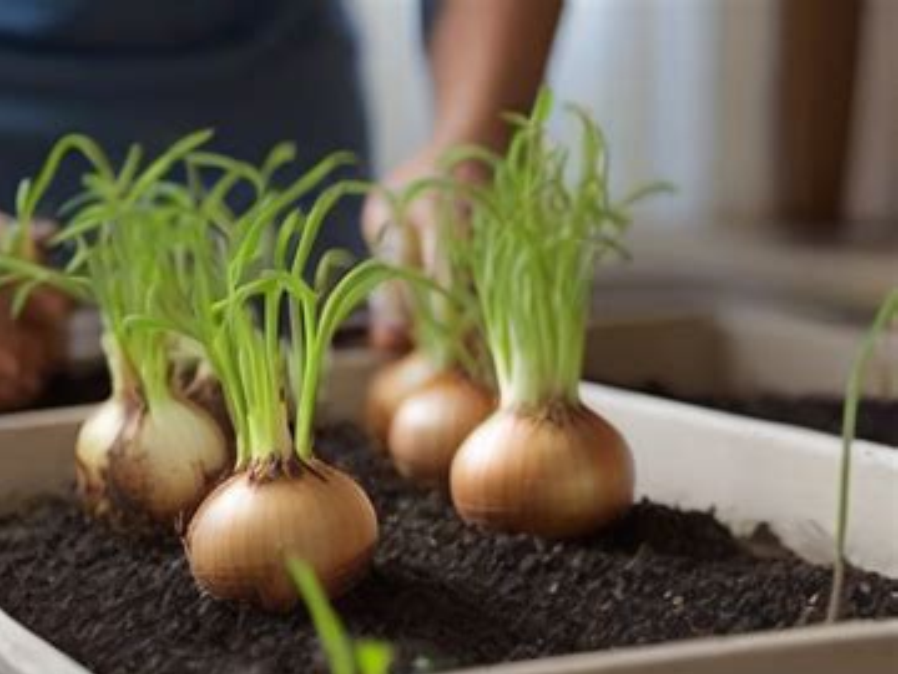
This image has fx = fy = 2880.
### Give me a length estimate for the onion sprout seen at (x=542, y=330). (Unit: cm) Reply in plain English.
19.4 centimeters.

### Is the blurred plant seen at (x=337, y=640) or is the onion sprout seen at (x=542, y=330) the farther one from the camera? Reply in plain English.
Farther: the onion sprout

